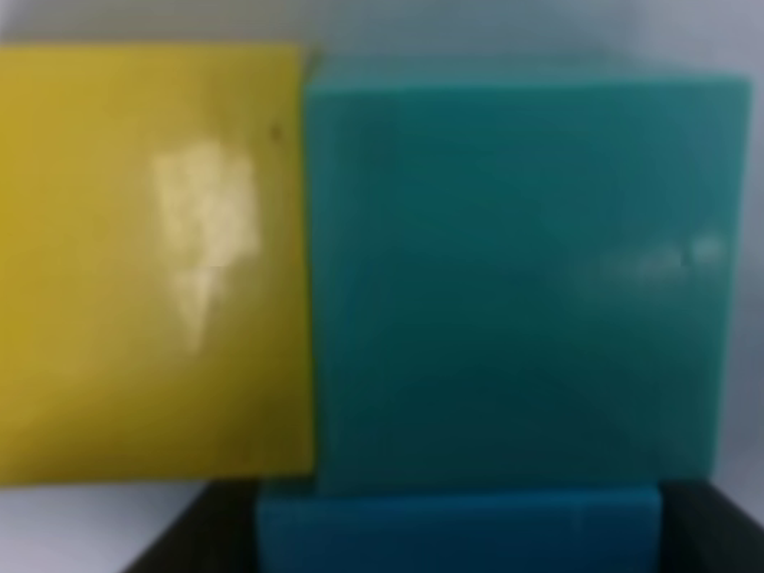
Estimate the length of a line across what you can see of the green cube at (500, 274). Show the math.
Real size ≈ 4.0 cm
Edges: (314, 274), (733, 274)
Size in pixels = 733 - 314 = 419 px
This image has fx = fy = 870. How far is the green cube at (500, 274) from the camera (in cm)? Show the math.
Distance = focal length × real size / size in pixels = 870 × 4.0 / 419 = 8.3 cm
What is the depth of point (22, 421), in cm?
8.5
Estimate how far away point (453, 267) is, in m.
0.083
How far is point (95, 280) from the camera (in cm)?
8.1
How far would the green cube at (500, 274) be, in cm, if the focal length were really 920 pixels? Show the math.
Distance = focal length × real size / size in pixels = 920 × 4.0 / 419 = 8.8 cm
